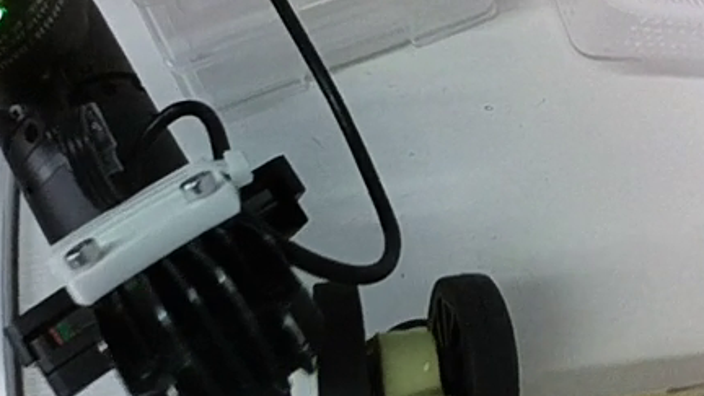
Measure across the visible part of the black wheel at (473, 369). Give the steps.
Actual size ≈ 1.9 cm
Edges: (442, 377), (517, 360)
Size in pixels = √((517 - 442)² + (377 - 360)²) = 77 px
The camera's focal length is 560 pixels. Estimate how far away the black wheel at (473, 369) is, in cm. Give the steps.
Distance from the camera = focal length · actual size / size in pixels = 560 · 1.9 / 77 = 13.8 cm
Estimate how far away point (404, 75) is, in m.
0.36
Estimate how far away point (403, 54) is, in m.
0.37
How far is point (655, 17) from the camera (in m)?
0.27
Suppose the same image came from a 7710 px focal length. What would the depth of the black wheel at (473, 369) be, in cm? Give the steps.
Distance from the camera = focal length · actual size / size in pixels = 7710 · 1.9 / 77 = 190.2 cm
